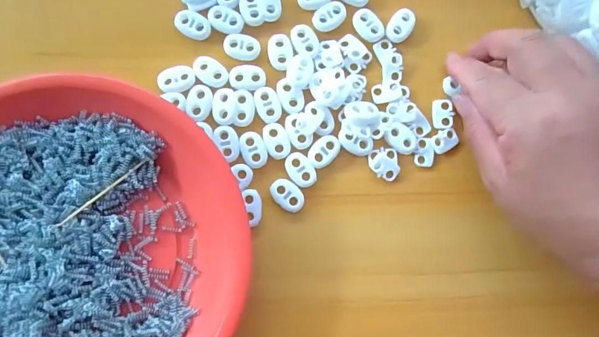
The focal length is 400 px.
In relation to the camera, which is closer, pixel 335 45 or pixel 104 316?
pixel 104 316

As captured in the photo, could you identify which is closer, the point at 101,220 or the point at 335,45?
the point at 101,220

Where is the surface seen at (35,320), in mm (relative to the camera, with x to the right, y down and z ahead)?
(-144, 83, 217)

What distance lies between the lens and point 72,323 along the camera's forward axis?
0.222m

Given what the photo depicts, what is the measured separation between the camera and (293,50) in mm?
248

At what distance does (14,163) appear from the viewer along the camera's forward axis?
0.223m

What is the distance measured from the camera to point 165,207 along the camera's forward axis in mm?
236

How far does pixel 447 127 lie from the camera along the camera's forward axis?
25.1 centimetres

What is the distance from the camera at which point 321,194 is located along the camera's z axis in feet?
0.801

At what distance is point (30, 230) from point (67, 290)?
0.040 meters

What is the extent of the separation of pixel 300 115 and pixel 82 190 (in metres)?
0.133

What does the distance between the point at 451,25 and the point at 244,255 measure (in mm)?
197

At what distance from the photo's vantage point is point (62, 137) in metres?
0.225

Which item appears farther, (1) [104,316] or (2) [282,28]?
(2) [282,28]

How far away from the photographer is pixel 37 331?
0.218 m

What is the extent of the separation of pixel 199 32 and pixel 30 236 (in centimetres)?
15.2

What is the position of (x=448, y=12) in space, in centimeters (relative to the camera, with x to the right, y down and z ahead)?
(9.9, -10.3, 26.3)

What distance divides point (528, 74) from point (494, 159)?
4.7 cm

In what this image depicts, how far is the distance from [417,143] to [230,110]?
11.8cm

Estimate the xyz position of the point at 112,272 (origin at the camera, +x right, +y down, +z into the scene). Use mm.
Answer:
(-107, 59, 227)

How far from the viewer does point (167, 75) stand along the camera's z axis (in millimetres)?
241
